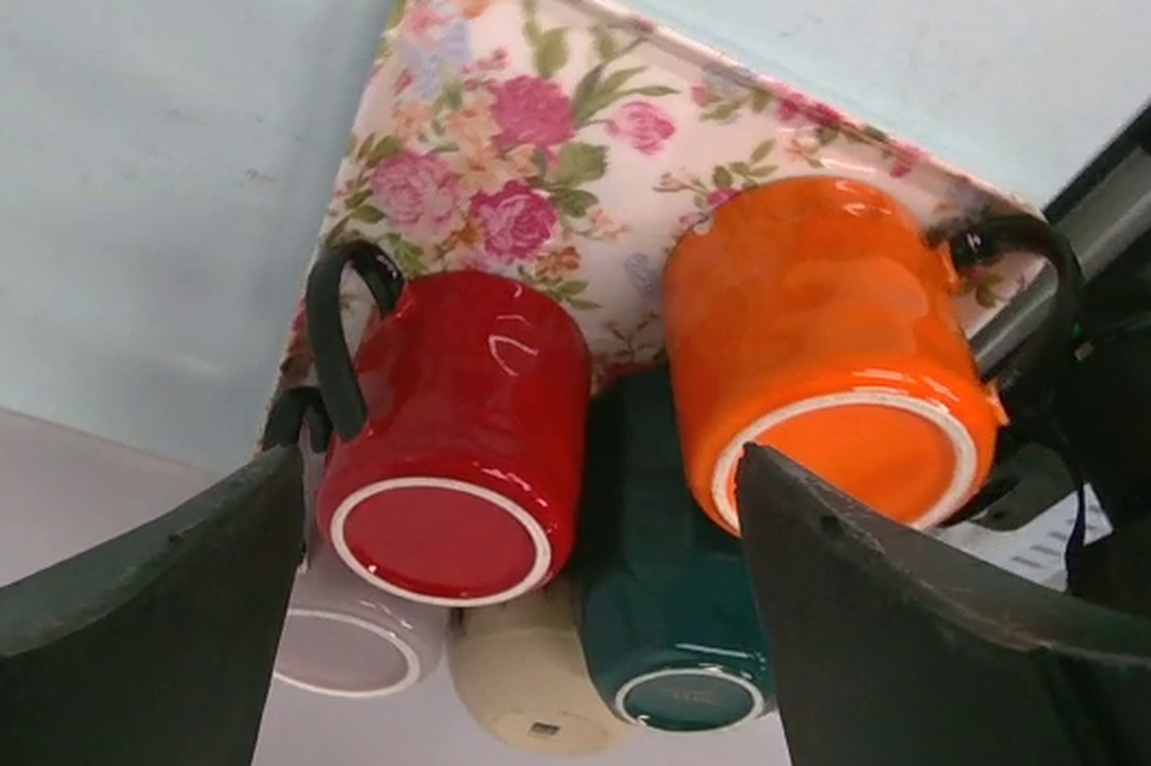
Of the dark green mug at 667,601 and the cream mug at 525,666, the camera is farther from the cream mug.
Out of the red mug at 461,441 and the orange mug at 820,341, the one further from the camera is the red mug.
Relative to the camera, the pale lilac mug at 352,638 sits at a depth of 0.317 m.
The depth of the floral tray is 0.260 m.
